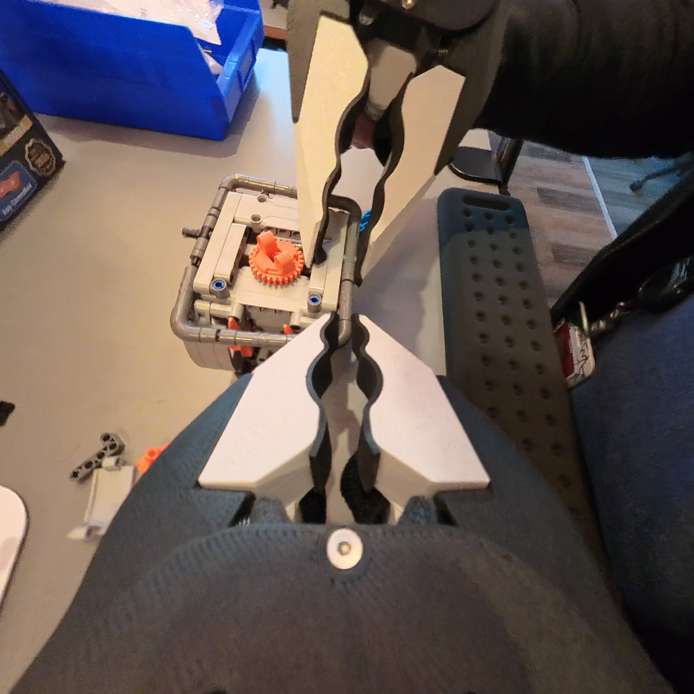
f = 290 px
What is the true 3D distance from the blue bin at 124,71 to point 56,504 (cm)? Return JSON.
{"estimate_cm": 38.3}
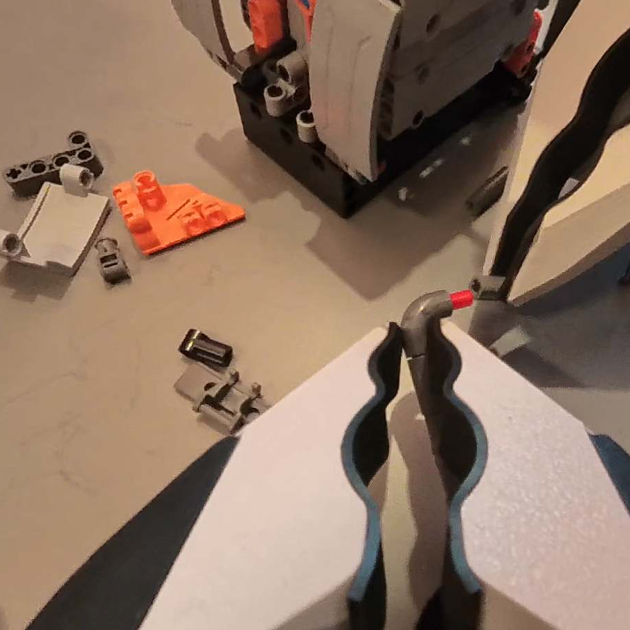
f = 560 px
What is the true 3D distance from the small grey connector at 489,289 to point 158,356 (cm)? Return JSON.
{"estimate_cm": 11.1}
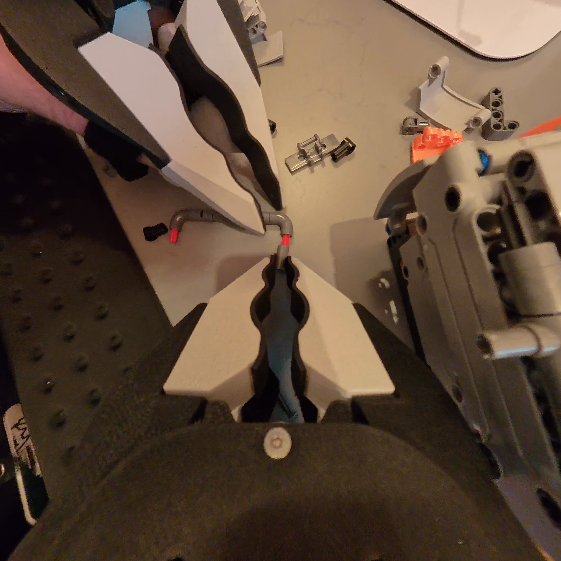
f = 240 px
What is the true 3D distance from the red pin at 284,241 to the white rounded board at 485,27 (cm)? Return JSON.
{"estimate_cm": 20.2}
